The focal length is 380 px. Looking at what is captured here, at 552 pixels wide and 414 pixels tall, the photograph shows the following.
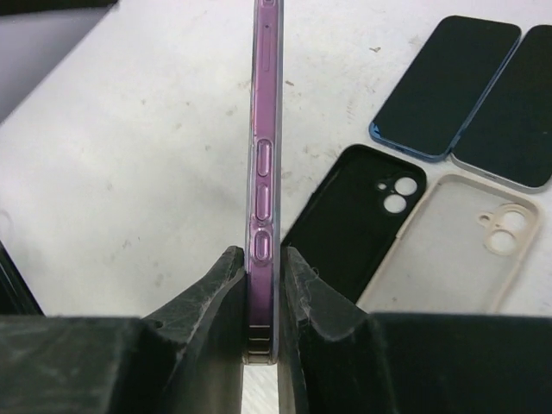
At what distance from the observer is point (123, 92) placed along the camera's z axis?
0.489 m

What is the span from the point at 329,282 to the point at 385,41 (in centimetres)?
25.1

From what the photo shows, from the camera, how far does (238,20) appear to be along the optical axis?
1.548 feet

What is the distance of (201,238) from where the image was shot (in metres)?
0.351

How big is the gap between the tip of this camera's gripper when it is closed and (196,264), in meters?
0.206

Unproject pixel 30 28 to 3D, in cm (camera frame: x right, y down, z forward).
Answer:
(-37.9, -27.6, 56.2)

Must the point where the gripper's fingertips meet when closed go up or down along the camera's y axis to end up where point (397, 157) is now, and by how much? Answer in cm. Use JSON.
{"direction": "up", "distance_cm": 5.8}

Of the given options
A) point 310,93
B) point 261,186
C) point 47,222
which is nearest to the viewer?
point 261,186

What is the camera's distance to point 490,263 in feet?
0.851

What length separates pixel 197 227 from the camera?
35.8cm

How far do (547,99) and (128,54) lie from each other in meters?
0.497

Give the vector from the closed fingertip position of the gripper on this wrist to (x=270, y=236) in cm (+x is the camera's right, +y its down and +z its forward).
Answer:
(0.4, -0.9, -3.6)

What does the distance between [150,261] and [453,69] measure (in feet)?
1.076

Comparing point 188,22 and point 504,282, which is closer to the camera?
point 504,282

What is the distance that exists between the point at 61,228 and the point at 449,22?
459 millimetres

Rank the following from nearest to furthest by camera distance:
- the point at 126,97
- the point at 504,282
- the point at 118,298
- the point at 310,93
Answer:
the point at 504,282, the point at 118,298, the point at 310,93, the point at 126,97

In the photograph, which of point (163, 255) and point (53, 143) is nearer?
point (163, 255)

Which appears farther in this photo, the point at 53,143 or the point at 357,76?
the point at 53,143

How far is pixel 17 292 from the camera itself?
400mm

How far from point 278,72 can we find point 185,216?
0.263 metres

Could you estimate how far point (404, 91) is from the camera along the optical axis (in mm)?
337

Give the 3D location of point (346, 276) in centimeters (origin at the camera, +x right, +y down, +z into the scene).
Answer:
(5.4, 5.3, 28.7)

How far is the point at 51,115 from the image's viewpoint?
0.527 meters

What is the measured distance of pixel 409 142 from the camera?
1.031 ft

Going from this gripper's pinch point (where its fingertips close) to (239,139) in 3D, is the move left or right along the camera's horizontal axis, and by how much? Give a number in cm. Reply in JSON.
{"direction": "left", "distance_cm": 3.2}

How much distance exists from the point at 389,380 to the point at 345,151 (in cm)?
30.6

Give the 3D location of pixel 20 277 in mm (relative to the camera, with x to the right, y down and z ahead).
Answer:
(-289, 80, 414)
